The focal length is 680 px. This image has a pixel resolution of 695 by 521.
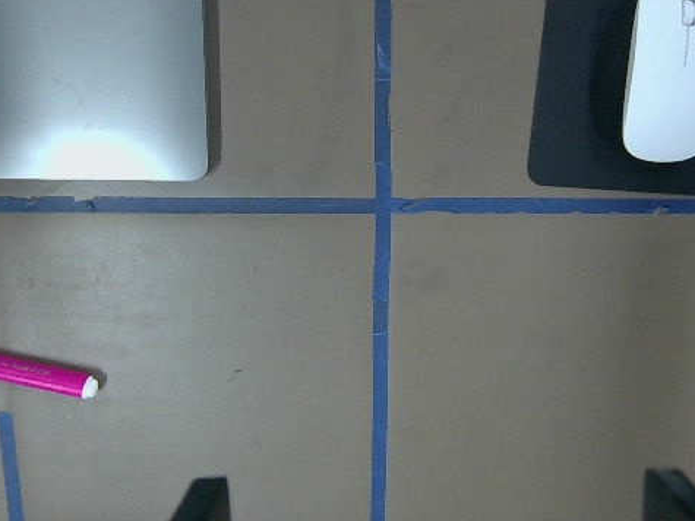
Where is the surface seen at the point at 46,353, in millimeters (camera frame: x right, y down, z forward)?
(-194, 60, 451)

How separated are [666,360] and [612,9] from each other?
23.1 cm

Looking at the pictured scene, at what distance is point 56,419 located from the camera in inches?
18.16

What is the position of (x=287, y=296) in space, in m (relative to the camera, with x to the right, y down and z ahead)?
(-0.038, 0.023, 0.439)

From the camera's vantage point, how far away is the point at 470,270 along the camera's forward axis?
1.419 ft

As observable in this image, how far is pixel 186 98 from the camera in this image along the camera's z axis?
40.5 centimetres

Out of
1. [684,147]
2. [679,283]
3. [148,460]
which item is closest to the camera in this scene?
[684,147]

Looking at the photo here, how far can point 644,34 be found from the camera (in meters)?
0.38

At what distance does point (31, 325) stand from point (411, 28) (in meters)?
0.30

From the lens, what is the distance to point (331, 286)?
1.432 feet

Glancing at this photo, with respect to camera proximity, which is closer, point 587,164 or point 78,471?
point 587,164

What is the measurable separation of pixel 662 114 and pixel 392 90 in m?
0.16

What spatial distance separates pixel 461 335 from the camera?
0.44 m

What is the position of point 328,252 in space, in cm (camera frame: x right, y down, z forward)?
(-1.2, -0.5, 43.2)

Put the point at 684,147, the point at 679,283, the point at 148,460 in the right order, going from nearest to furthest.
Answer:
1. the point at 684,147
2. the point at 679,283
3. the point at 148,460

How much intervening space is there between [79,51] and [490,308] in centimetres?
29.5

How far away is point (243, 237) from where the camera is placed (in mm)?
430

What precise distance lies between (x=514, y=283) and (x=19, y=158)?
0.31m

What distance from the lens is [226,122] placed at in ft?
1.36

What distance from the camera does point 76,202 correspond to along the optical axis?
42.7 cm

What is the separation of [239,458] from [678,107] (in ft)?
1.17

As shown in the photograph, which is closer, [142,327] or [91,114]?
[91,114]

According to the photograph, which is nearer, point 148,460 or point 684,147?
point 684,147
